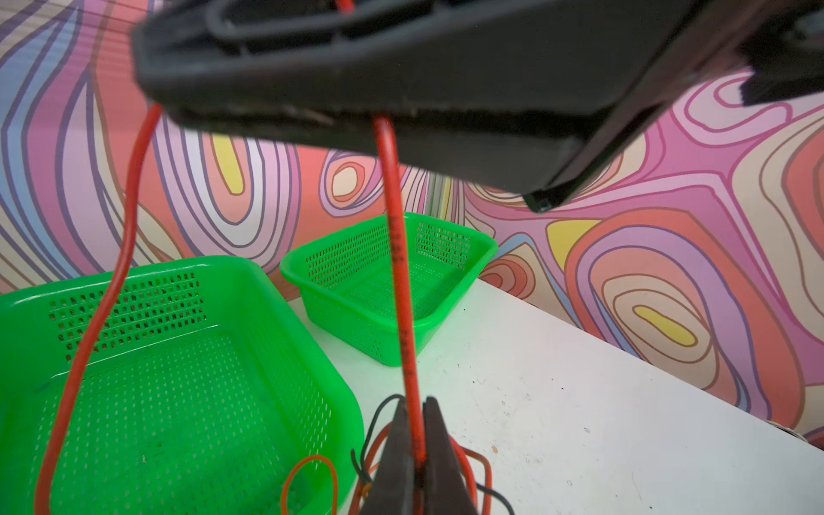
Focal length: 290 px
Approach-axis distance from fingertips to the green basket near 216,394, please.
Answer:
6.5 inches.
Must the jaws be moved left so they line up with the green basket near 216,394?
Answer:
Yes.
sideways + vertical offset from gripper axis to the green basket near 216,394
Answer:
Left: 9.0 inches / down: 7.8 inches.
